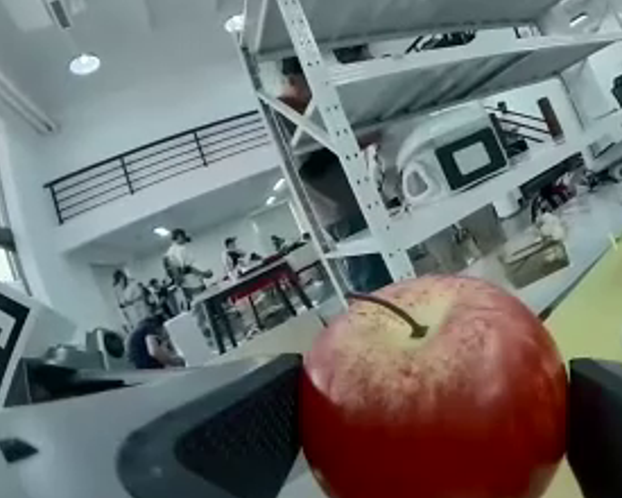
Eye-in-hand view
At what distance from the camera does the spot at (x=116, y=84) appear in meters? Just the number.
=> 5.88
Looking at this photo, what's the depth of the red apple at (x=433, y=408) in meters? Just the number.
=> 0.07
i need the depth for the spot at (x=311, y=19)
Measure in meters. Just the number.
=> 1.16
